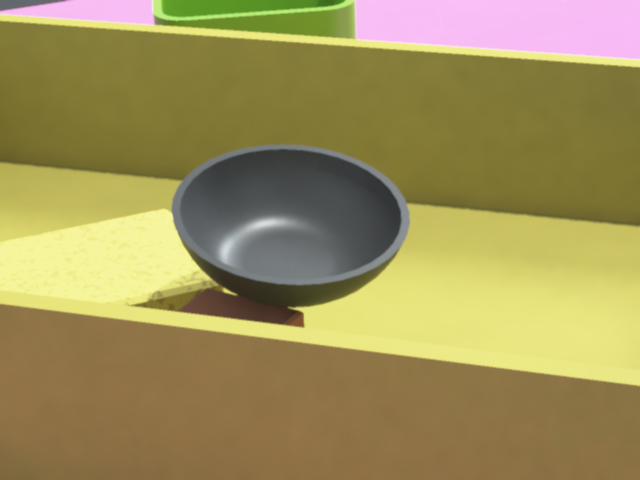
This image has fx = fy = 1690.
1. please estimate depth for the bowl at pixel (290, 223)
approximately 63.3 cm
2. Give me the range from the camera to the surface at (446, 28).
approximately 97.9 cm
3. What's the range from the camera to the surface at (38, 355)?
approximately 54.3 cm
4. Distance of the surface at (184, 282) from the lens?
approximately 63.9 cm
